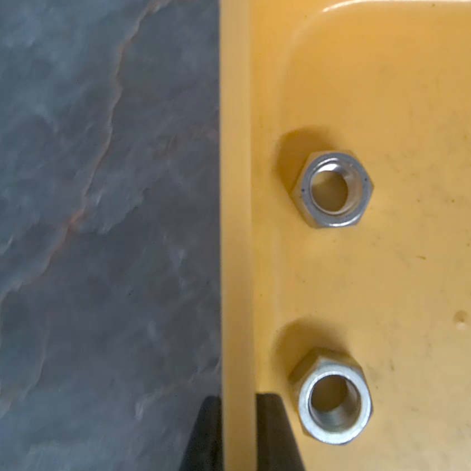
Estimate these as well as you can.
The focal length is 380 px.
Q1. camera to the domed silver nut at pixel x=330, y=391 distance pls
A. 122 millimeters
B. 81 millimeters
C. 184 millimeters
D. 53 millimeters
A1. A

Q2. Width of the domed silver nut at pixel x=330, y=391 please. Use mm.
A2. 23 millimeters.

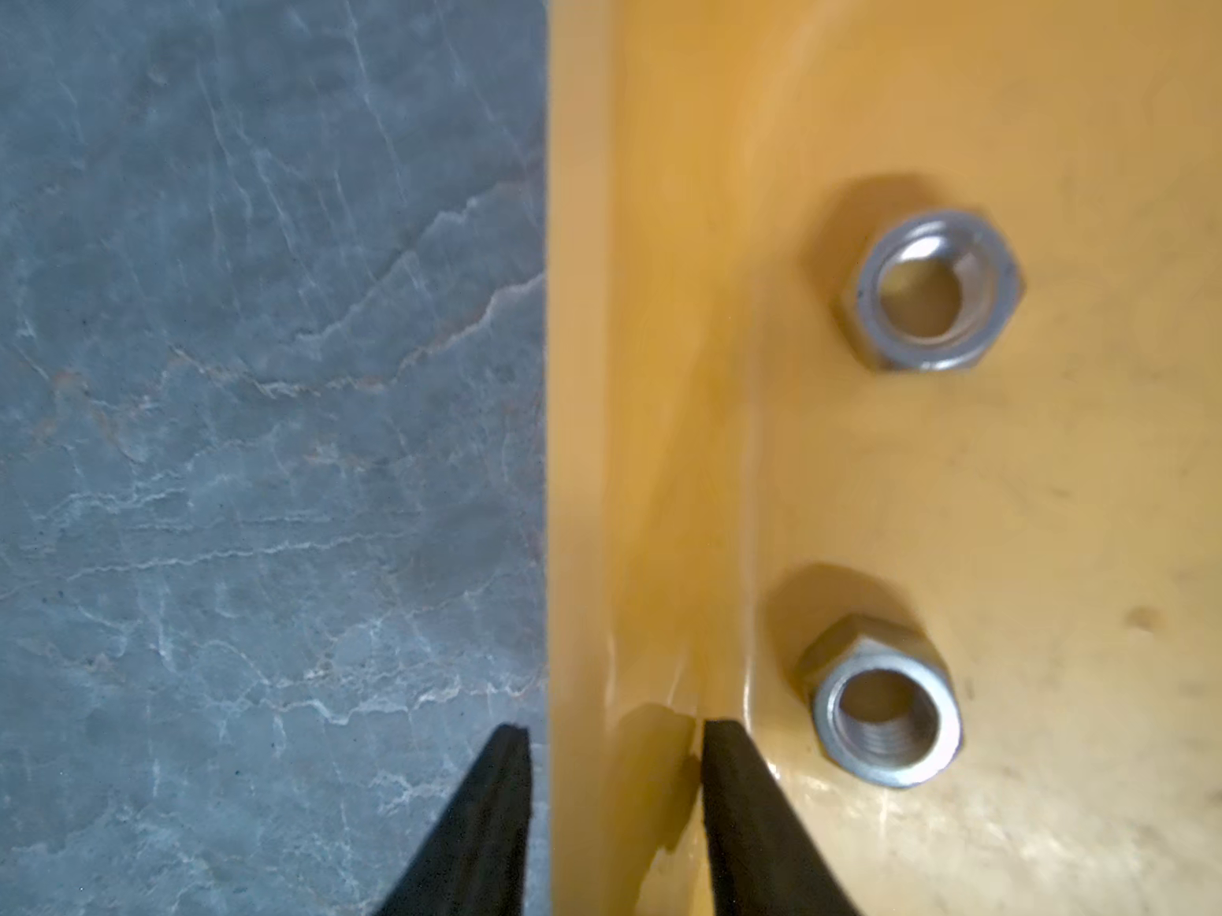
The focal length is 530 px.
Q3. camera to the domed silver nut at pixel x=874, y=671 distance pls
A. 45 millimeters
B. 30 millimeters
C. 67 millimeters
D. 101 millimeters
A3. D

